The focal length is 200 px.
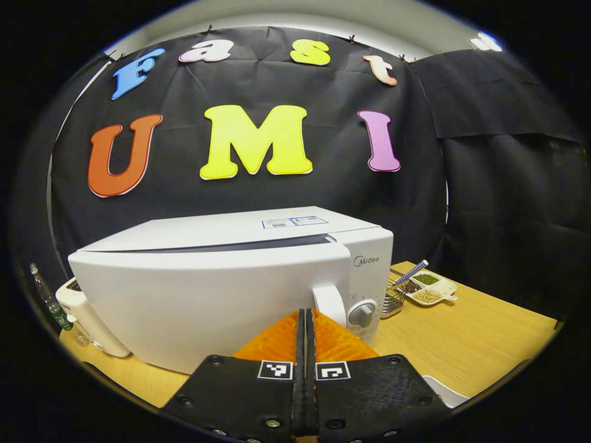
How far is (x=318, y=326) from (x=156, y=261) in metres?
0.14

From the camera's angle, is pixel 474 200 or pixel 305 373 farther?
pixel 474 200

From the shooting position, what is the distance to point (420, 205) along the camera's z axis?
2.292 ft

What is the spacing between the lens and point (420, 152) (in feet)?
2.24

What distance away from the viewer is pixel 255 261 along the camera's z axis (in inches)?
5.46

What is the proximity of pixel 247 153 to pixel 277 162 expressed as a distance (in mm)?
99

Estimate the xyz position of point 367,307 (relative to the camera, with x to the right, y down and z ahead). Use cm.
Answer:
(8.2, 11.3, 19.6)

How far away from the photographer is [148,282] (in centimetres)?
12.3

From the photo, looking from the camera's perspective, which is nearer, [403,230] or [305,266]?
[305,266]

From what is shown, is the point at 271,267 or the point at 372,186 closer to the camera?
the point at 271,267

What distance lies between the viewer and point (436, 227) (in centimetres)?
73.6

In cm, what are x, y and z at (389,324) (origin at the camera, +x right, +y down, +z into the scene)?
(18.8, 24.0, 31.8)

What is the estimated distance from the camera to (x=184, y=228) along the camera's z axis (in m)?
0.25

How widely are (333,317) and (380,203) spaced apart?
627 millimetres

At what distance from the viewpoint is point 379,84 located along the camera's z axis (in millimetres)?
634

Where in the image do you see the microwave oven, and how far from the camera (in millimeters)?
(215, 288), 134 millimeters

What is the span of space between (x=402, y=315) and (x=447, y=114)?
102.6 centimetres

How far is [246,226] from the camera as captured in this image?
24.6cm
